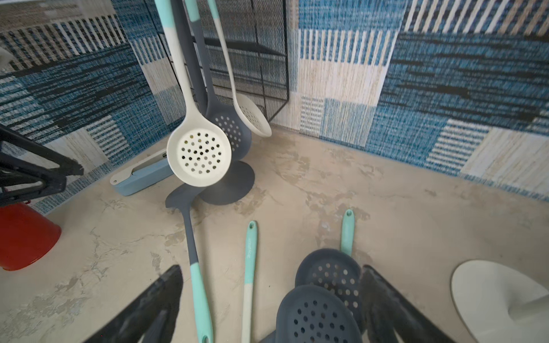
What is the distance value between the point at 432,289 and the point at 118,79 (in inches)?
32.97

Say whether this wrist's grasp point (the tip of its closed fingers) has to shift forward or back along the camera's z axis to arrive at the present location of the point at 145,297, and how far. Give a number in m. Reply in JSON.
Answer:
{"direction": "back", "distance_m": 0.023}

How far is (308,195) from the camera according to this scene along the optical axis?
0.429 metres

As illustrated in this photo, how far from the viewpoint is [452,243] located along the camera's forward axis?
0.337 meters

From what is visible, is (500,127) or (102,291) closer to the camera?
(102,291)

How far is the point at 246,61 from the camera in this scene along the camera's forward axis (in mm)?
580

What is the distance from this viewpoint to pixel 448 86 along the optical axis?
38.4cm

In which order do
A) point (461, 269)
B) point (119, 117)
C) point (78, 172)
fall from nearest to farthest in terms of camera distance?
point (78, 172), point (461, 269), point (119, 117)

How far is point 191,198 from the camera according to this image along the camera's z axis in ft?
1.262

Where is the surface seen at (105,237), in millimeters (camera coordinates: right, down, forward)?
(-336, 128, 391)

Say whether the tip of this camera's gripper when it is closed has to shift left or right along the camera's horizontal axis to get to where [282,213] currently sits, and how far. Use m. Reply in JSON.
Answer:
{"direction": "right", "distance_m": 0.023}

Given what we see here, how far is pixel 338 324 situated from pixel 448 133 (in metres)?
0.445

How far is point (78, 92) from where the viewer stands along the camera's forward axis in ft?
1.602

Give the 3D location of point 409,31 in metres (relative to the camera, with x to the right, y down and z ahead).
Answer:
(0.264, -0.246, 0.367)

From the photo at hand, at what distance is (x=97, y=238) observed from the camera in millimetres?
390

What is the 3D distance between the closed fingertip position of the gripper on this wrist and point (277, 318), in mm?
201

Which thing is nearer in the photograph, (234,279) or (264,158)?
(234,279)

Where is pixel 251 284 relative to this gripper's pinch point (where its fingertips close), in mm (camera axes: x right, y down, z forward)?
(-32, 117, 207)

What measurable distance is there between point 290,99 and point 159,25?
0.465 m

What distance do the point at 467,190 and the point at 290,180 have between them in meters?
0.376

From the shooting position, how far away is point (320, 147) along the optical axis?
1.783 ft

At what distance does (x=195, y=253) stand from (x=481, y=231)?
0.508 metres

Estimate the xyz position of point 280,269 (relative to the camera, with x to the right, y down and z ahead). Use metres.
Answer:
(0.016, 0.157, 0.326)

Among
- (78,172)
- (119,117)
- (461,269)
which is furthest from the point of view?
(119,117)

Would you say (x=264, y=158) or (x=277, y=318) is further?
(x=264, y=158)

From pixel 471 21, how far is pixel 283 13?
1.103 feet

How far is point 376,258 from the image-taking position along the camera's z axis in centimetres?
32.8
